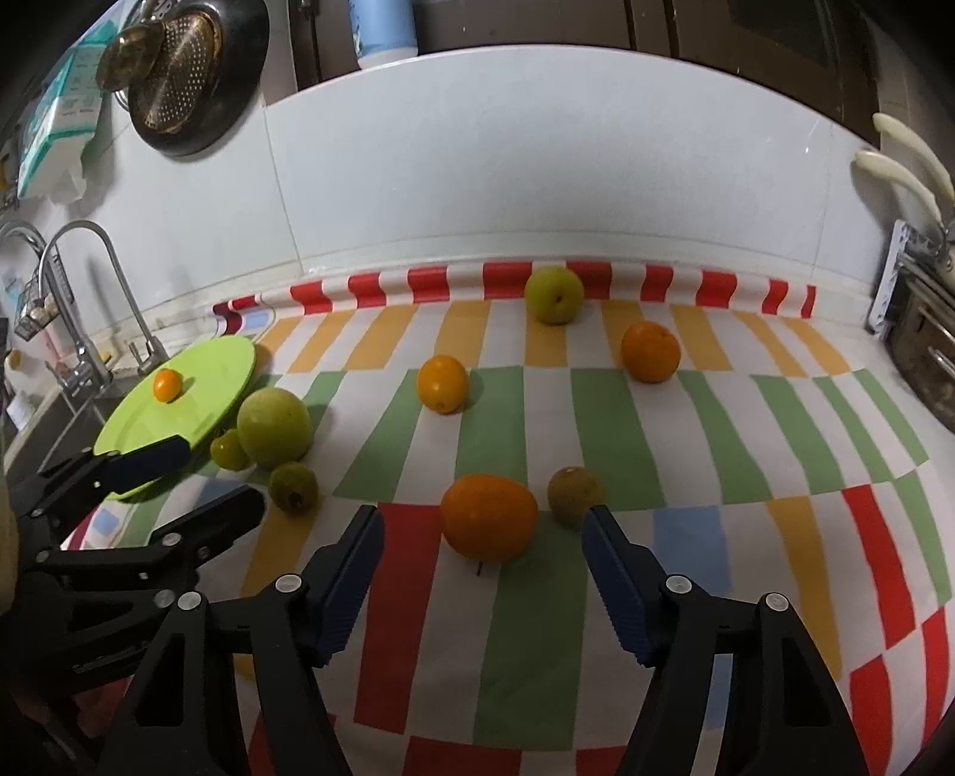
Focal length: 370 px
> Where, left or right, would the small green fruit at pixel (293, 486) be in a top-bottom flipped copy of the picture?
left
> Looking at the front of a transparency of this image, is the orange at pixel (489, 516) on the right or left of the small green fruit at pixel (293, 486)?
right
